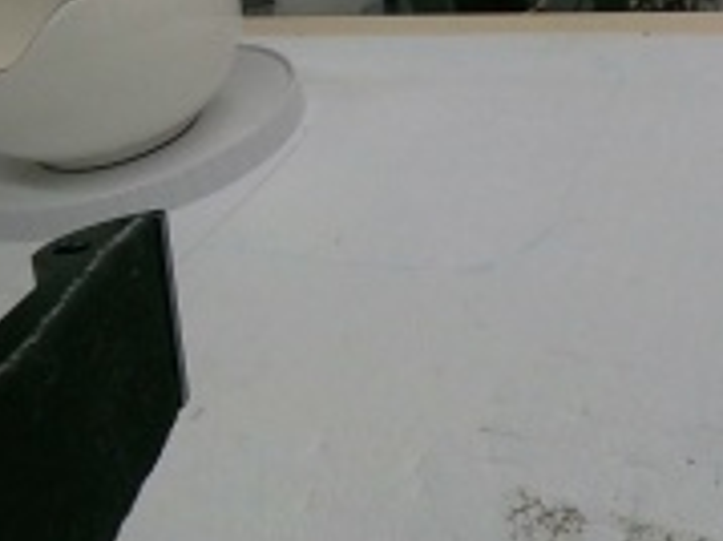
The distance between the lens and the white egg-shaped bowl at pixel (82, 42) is 32.5 cm.
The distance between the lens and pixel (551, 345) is 25.1 cm.
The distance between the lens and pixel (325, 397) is 25.5 cm.
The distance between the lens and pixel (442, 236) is 30.8 cm.
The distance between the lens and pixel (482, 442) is 22.8 cm.
